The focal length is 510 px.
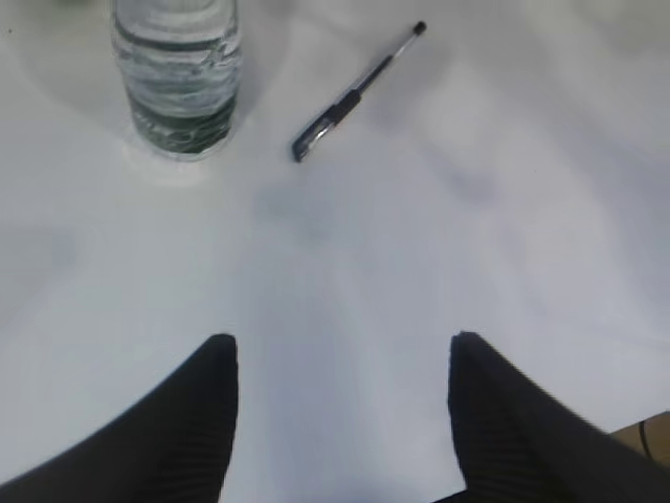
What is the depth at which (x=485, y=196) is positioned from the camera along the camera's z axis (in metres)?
0.396

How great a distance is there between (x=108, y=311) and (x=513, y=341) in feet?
0.911

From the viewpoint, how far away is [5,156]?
0.311 metres

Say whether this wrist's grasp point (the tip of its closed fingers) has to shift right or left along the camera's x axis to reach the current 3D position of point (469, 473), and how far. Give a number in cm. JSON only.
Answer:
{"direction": "right", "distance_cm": 2.5}

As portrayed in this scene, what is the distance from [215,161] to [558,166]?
0.888 ft

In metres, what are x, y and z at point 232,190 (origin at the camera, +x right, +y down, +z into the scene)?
(-0.069, -0.030, 0.345)

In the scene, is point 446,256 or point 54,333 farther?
point 446,256

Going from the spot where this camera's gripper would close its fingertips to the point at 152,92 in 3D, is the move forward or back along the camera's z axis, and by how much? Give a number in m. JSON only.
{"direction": "forward", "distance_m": 0.125}

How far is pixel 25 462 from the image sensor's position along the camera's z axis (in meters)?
0.286

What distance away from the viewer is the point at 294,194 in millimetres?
355

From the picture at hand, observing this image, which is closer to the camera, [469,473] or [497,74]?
[469,473]

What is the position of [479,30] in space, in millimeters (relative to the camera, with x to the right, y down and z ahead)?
(117, -165, 421)

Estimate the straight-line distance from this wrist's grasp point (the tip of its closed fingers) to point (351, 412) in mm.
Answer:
235

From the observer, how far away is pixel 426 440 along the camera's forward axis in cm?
34.9

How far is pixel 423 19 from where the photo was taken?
16.09 inches

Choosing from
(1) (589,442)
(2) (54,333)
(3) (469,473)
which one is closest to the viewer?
(1) (589,442)

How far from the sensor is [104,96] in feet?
1.091

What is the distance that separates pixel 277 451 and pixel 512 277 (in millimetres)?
209

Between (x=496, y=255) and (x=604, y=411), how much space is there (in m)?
0.142

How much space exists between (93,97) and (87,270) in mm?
111

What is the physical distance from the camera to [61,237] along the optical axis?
0.312 m

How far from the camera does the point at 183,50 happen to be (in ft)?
0.733

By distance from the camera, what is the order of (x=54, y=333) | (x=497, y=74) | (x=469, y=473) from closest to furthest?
(x=469, y=473)
(x=54, y=333)
(x=497, y=74)

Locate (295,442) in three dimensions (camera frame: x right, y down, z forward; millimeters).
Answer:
(-25, 131, 326)

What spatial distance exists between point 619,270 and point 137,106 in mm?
374

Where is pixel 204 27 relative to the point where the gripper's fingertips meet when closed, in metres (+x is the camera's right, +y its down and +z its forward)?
(-0.057, -0.118, 0.095)

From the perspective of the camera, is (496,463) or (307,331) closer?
(496,463)
